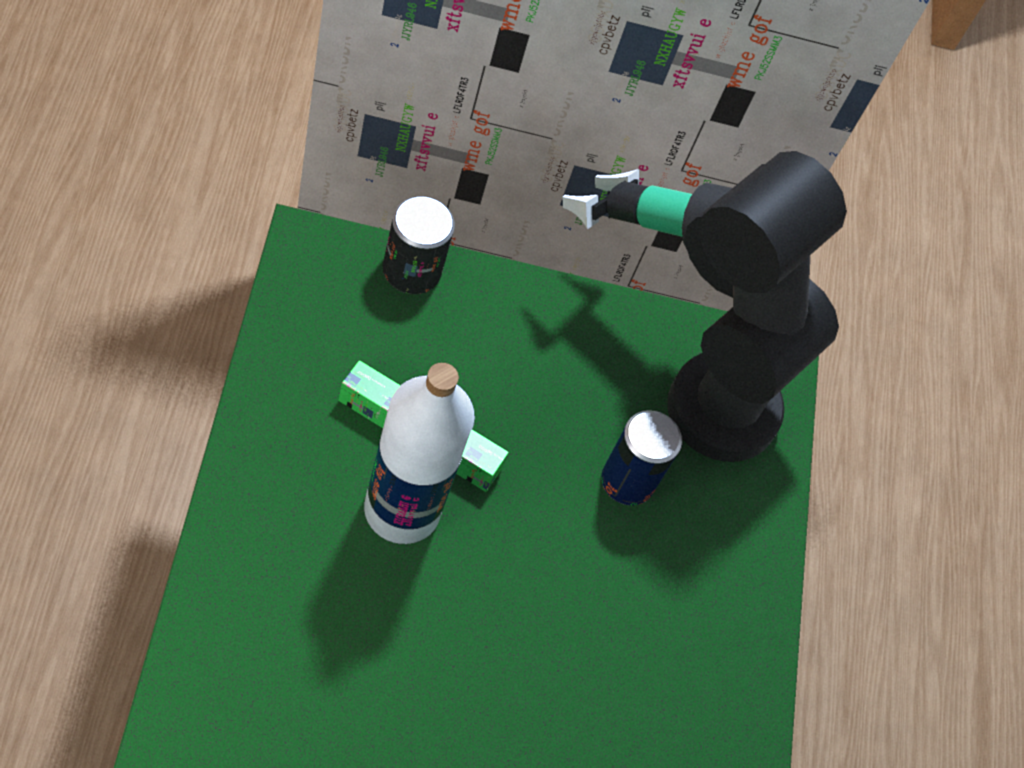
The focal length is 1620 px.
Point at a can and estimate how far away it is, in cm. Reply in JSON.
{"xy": [418, 245], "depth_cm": 189.3}
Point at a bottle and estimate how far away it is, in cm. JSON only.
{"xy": [418, 455], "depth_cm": 163.4}
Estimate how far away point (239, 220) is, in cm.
273.4
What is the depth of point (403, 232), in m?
1.90
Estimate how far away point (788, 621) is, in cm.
186.6
